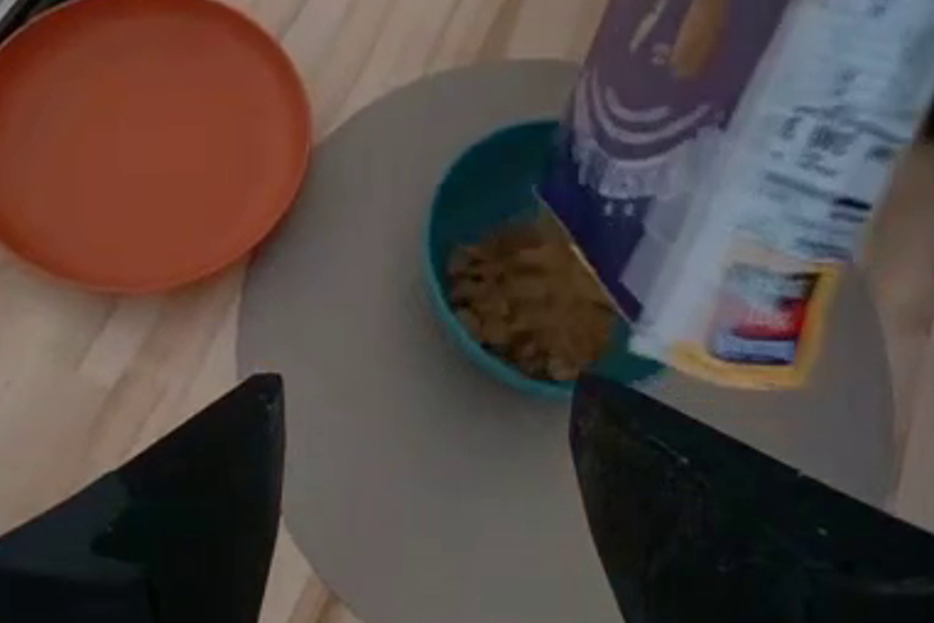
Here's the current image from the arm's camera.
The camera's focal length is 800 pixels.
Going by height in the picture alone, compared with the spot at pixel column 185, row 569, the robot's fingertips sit higher.
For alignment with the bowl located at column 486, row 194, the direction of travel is right.
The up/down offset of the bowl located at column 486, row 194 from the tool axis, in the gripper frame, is 2.0 inches down.
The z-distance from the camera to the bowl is 17.4 inches.
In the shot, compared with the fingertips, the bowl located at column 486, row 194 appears higher.
